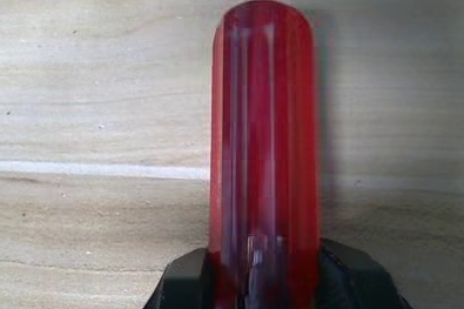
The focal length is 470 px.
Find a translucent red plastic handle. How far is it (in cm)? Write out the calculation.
Position in the image: (263, 156)
Edges: (210, 211), (318, 209)
Size in pixels = √((318 − 210)² + (211 − 209)²) = 108 px
Real size ≈ 2.2 cm
Distance = focal length × real size / size in pixels = 470 × 2.2 / 108 = 9.6 cm
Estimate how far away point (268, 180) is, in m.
0.09
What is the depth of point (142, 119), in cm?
12.6
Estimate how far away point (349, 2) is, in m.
0.13
